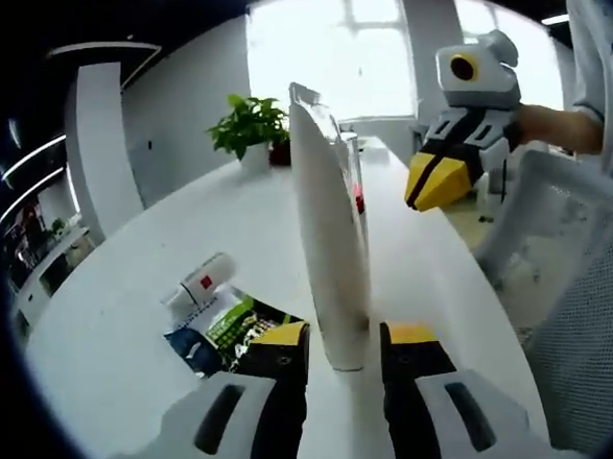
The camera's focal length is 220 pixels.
Looking at this photo, is point (488, 110) or point (156, 185) farther from where the picture was taken?
(1) point (156, 185)
(2) point (488, 110)
(1) point (156, 185)
Can you measure point (488, 110) to point (456, 339)?
(1) 4 in
(2) 8 in
(2) 8 in
farther from camera: point (330, 290) than point (466, 105)?
(1) No
(2) Yes
(1) No
